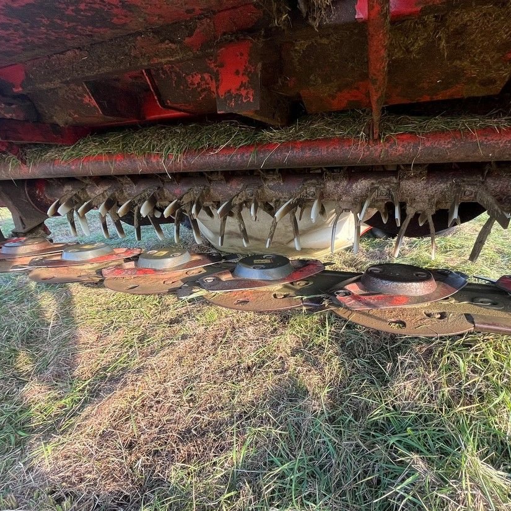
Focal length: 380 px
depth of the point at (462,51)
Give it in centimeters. Relative to the camera, the point at (462,51) sits at a depth of 80.4 cm.
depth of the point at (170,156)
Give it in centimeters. Relative to the camera, the point at (170,156) sits at a depth of 115.3 cm.
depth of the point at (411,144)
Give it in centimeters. Relative to the camera, the point at (411,144) sits at a depth of 91.6 cm.
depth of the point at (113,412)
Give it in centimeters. Relative to the camera, the point at (113,412) sits at a depth of 116.3 cm.
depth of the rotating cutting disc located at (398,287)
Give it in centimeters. Relative to the camera, the rotating cutting disc located at (398,287) sits at a depth of 97.3 cm.
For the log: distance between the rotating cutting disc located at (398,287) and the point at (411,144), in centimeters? Measured in 3D, the distance from the rotating cutting disc located at (398,287) to the point at (411,144) is 35.0 cm.
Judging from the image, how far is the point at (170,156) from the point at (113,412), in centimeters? The segment joining the point at (170,156) and the point at (113,412) has a length of 79.9 cm.
